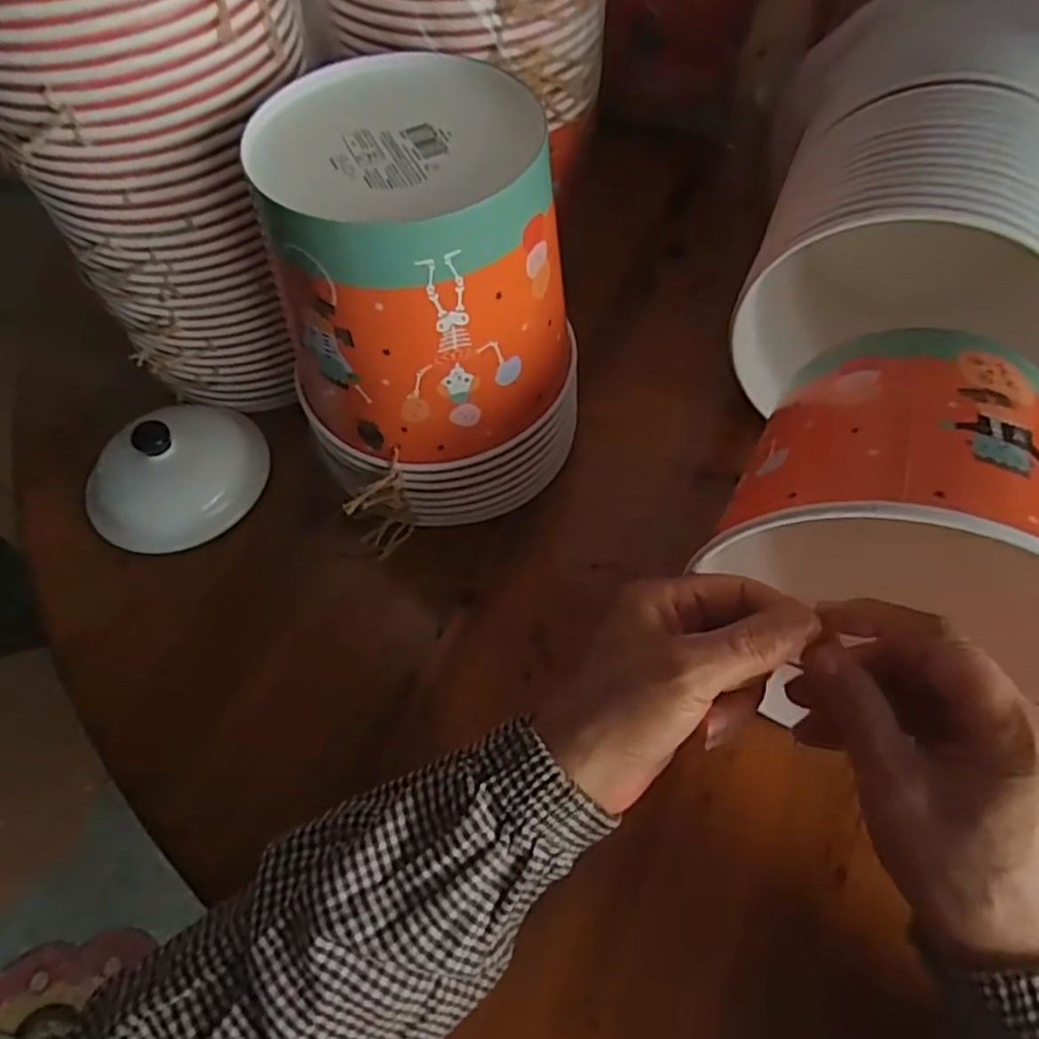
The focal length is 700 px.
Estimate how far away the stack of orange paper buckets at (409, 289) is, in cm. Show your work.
Edges: (367, 56), (480, 522)
Physical span ≈ 25.4 cm
Span in pixels = sqrt((480 - 367)^2 + (522 - 56)^2) = 480 px
Distance from the camera = focal length * physical span / span in pixels = 700 * 25.4 / 480 = 37.0 cm
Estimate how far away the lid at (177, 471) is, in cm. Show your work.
Edges: (86, 480), (268, 479)
Physical span ≈ 10.9 cm
Span in pixels = sqrt((268 - 86)^2 + (480 - 479)^2) = 182 px
Distance from the camera = focal length * physical span / span in pixels = 700 * 10.9 / 182 = 41.9 cm
